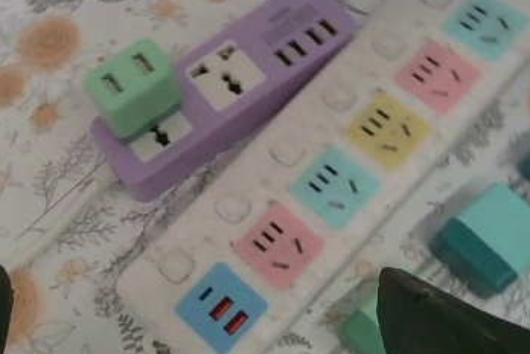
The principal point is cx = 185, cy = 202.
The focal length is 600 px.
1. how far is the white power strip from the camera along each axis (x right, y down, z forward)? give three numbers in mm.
[81, -12, 305]
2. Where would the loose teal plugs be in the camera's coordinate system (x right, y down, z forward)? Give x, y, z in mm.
[152, 16, 289]
